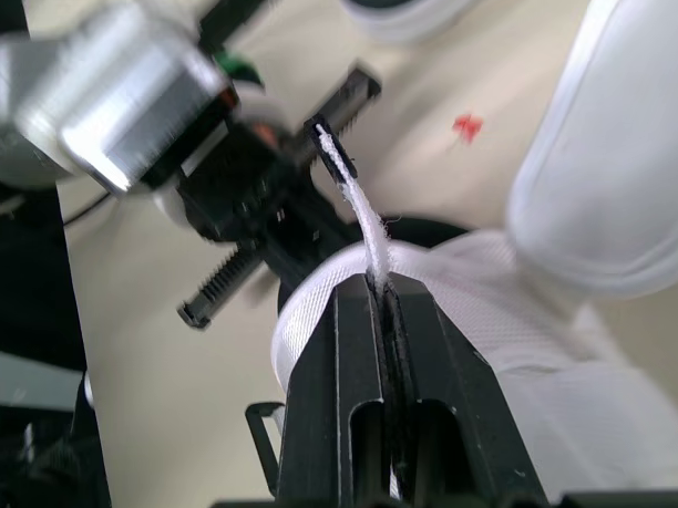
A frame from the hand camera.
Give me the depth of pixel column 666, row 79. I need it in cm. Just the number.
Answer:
14.7
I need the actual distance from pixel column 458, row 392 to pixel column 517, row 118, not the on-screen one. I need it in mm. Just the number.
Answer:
145
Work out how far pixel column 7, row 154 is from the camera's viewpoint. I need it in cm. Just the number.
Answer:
18.6
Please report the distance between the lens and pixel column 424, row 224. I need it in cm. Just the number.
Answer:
18.1
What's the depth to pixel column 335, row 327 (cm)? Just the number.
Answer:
7.2
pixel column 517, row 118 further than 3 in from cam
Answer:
Yes.
